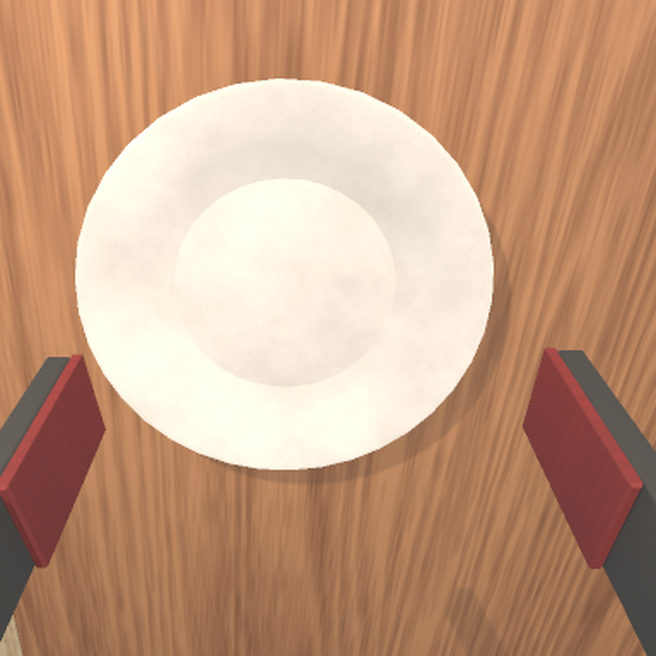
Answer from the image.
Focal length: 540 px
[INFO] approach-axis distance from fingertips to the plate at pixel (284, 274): 174mm.
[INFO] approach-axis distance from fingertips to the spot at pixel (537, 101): 196mm.
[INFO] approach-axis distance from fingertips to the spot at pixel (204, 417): 147mm.
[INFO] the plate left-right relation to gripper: Left.
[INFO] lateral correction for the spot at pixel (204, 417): Left 57mm.
